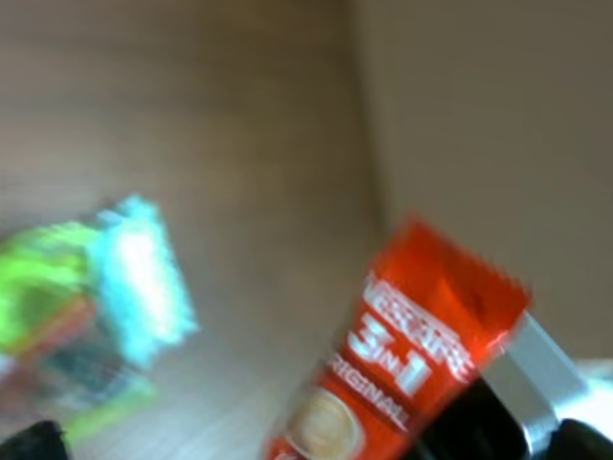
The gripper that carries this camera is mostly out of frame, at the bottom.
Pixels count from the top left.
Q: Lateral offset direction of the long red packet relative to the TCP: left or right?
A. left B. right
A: B.
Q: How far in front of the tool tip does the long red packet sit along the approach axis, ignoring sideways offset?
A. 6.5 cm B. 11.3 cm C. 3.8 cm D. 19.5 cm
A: C.
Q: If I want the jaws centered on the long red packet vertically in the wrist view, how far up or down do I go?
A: up by 0.6 cm
